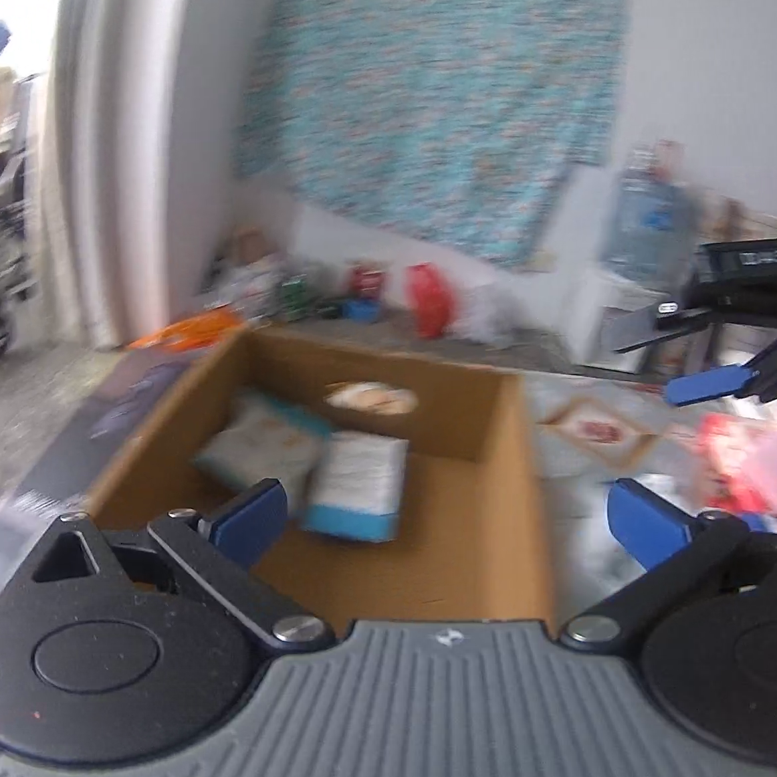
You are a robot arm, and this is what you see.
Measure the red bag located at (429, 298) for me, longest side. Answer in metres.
0.28
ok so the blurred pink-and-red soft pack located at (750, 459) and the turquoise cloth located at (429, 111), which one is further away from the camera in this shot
turquoise cloth
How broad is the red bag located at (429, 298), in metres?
0.17
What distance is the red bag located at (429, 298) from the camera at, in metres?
1.80
